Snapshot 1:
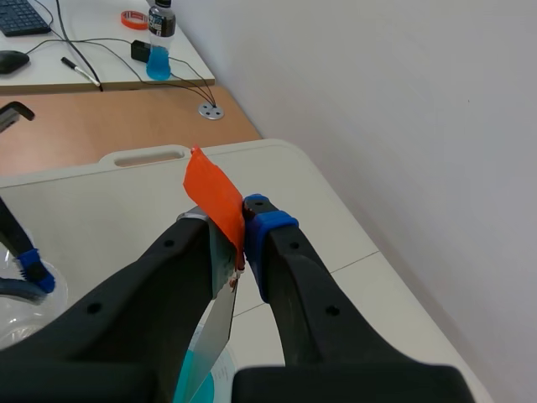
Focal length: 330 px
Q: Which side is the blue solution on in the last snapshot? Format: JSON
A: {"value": "left"}
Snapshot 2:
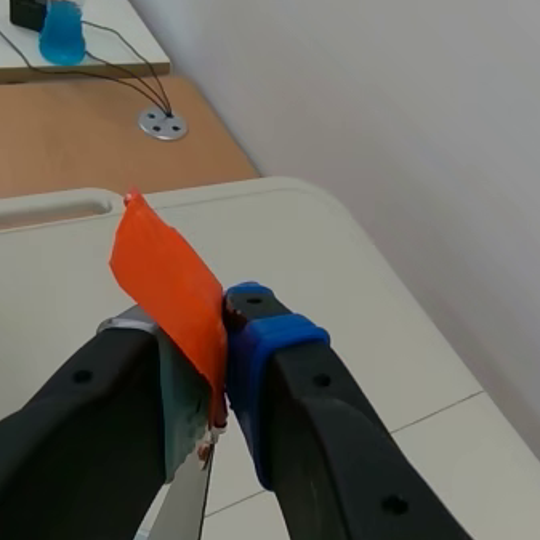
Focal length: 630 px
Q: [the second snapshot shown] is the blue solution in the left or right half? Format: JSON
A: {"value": "left"}
